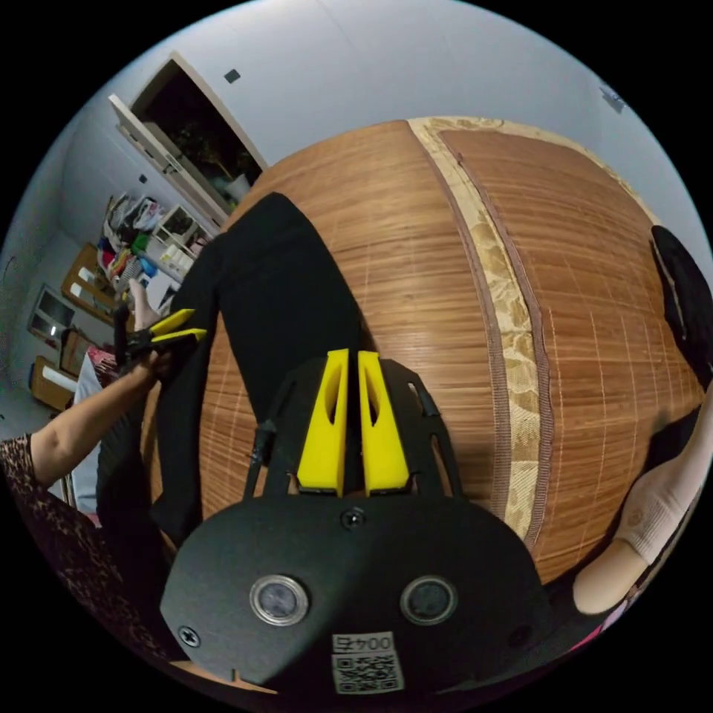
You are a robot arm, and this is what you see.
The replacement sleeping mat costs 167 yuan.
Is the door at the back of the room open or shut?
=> open
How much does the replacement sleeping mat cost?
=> 167 yuan
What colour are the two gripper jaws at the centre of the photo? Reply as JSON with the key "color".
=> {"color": "yellow"}
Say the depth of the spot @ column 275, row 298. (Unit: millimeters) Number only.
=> 326
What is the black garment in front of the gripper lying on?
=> a woven mat
